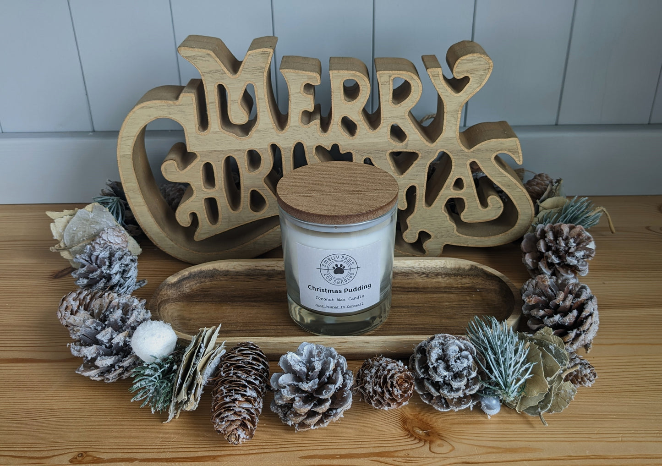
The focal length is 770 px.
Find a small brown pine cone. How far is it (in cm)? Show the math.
Pixel: (239, 391)
Edge pixels: (230, 442), (248, 342)
Size in pixels = sqrt((248 - 230)^2 + (442 - 342)^2) = 102 px
Actual size: about 6.3 cm
Depth = focal length * actual size / size in pixels = 770 * 6.3 / 102 = 47.6 cm
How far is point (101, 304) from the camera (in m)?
0.519
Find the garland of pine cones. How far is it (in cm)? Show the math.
Pixel: (322, 368)
Edge pixels: (60, 320), (592, 336)
Size in pixels = sqrt((592 - 60)^2 + (336 - 320)^2) = 532 px
Actual size: about 34.2 cm
Depth = focal length * actual size / size in pixels = 770 * 34.2 / 532 = 49.5 cm
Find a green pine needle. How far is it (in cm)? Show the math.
Pixel: (501, 357)
Edge pixels: (477, 316), (519, 396)
Size in pixels = sqrt((519 - 477)^2 + (396 - 316)^2) = 90 px
Actual size: about 5.7 cm
Depth = focal length * actual size / size in pixels = 770 * 5.7 / 90 = 48.8 cm
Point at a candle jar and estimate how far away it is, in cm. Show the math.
Pixel: (338, 245)
Edge pixels: (337, 161), (340, 333)
Size in pixels = sqrt((340 - 337)^2 + (333 - 161)^2) = 172 px
Actual size: about 11.6 cm
Depth = focal length * actual size / size in pixels = 770 * 11.6 / 172 = 51.9 cm
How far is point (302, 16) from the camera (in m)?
0.648
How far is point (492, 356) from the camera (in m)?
0.485
